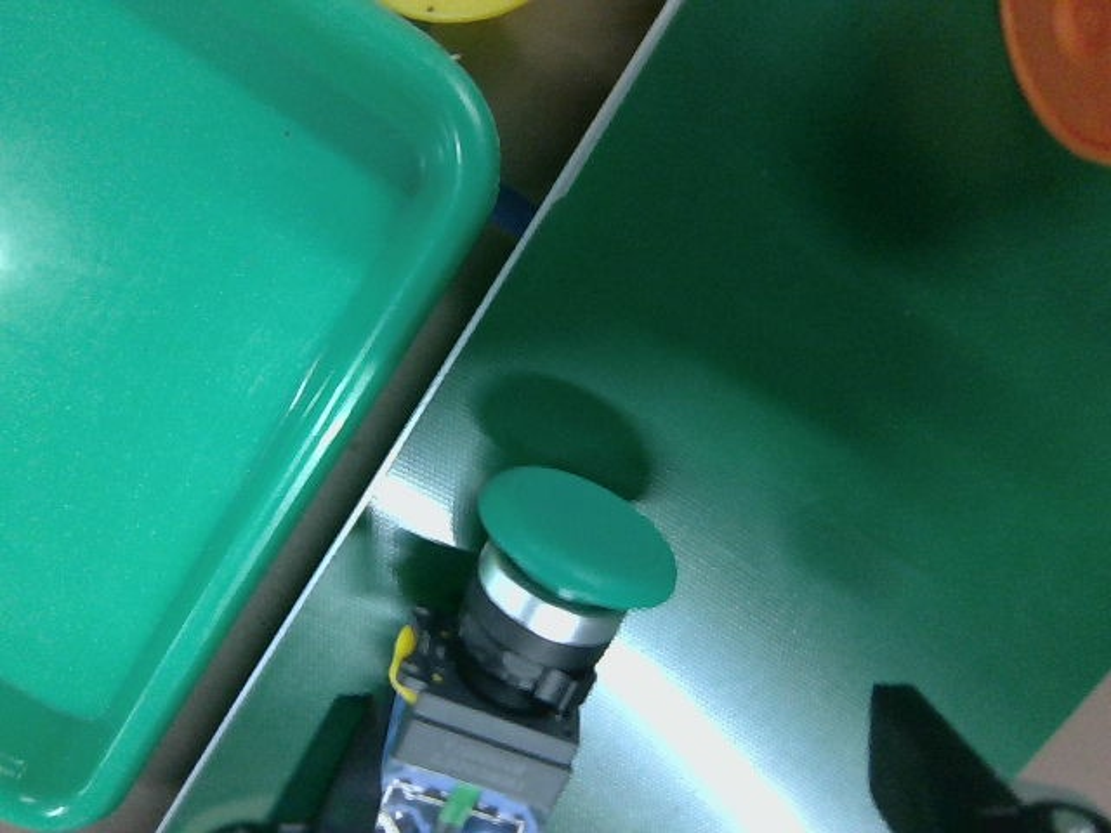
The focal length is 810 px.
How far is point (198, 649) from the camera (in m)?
0.22
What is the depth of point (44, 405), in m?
0.23
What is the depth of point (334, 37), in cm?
18.0
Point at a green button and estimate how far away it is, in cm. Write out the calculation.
Position in the image: (577, 538)
Endpoints: (486, 485), (669, 595)
Apparent span = √((669 - 486)² + (595 - 485)²) = 214 px
True span ≈ 3.9 cm
Distance from the camera = focal length · true span / apparent span = 810 · 3.9 / 214 = 14.8 cm
